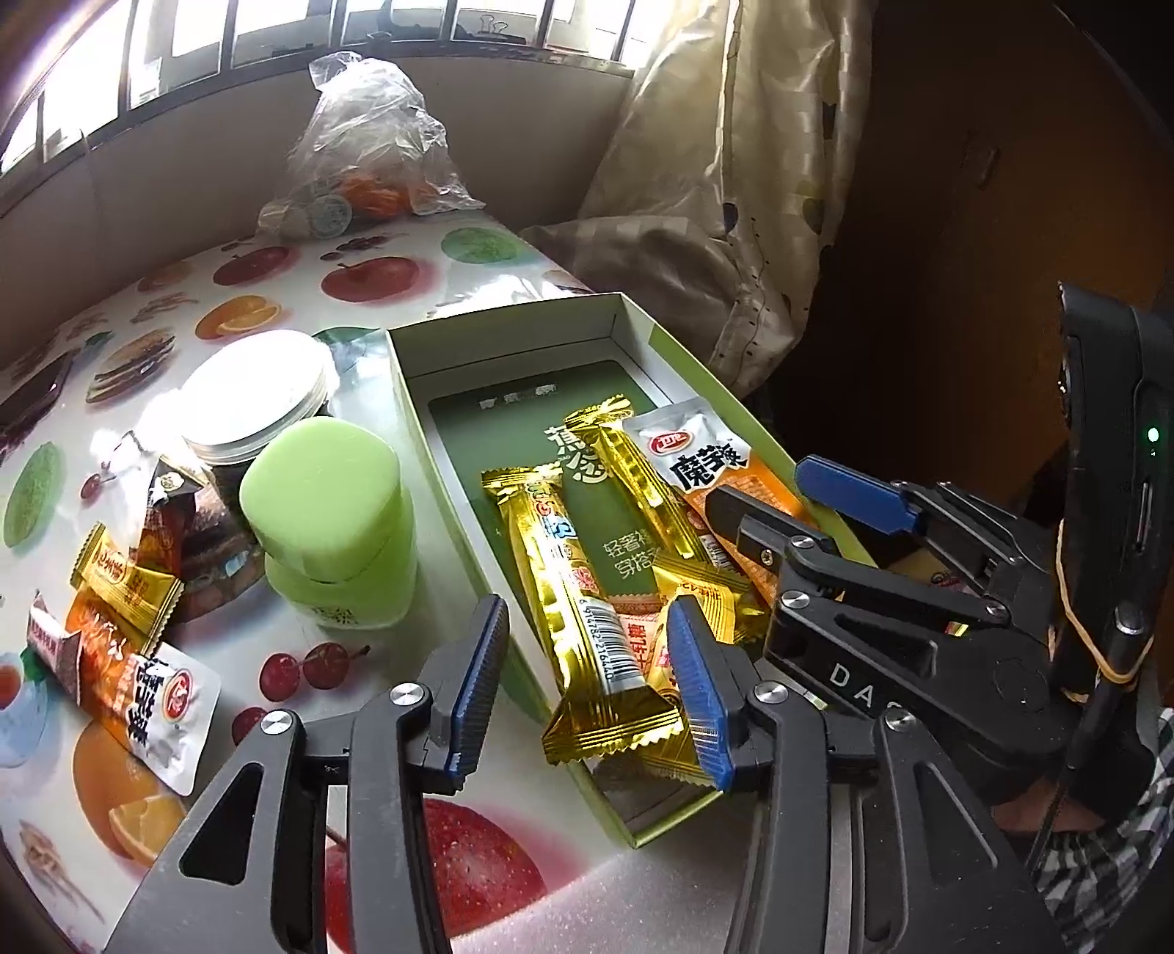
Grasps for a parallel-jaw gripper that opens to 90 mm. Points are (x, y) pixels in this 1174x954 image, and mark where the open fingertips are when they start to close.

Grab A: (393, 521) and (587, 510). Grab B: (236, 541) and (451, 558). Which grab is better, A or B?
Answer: B

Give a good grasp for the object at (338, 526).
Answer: [[241, 585], [437, 484]]

